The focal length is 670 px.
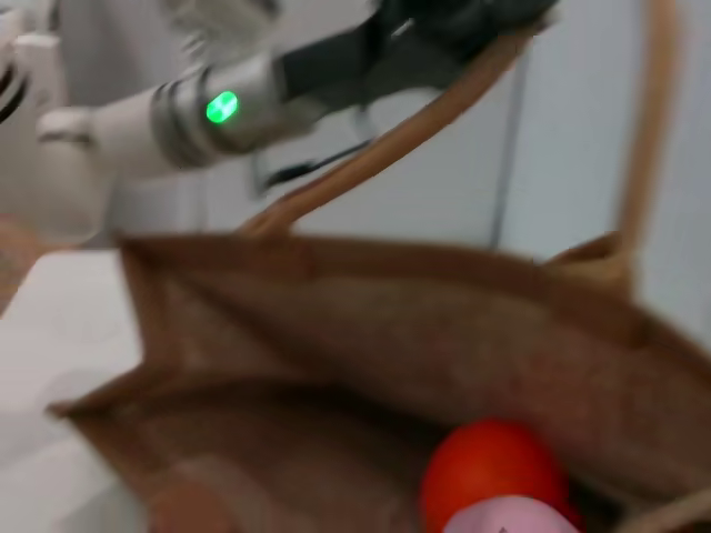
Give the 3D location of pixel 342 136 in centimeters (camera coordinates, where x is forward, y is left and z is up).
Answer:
(81.0, 2.5, 15.9)

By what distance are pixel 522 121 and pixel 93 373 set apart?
536mm

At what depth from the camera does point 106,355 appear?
1.923ft

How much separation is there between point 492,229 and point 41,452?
604 mm

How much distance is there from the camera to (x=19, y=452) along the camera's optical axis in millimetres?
475

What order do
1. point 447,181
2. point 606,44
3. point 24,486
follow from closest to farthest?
point 24,486, point 606,44, point 447,181

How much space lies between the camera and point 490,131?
2.757 ft

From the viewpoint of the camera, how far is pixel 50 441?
48.5 cm

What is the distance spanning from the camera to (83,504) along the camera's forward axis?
1.413 ft

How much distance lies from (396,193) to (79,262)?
0.383m

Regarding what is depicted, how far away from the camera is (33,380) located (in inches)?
21.68

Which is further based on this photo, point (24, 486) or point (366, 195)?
point (366, 195)

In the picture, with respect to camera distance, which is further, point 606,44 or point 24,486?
point 606,44

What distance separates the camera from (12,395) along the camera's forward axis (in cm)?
53.0

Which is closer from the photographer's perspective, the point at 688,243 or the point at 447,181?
the point at 688,243

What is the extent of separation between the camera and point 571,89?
2.249 feet

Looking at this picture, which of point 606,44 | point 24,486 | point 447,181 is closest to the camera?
point 24,486

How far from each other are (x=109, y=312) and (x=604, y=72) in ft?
1.713

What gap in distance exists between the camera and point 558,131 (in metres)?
0.728

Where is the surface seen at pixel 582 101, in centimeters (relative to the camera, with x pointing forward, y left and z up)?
(67.4, -21.8, 16.6)

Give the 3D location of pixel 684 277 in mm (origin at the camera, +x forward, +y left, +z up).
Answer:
(558, -264, -7)

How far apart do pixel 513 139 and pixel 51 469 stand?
60.7 cm

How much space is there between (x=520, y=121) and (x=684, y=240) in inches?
11.71
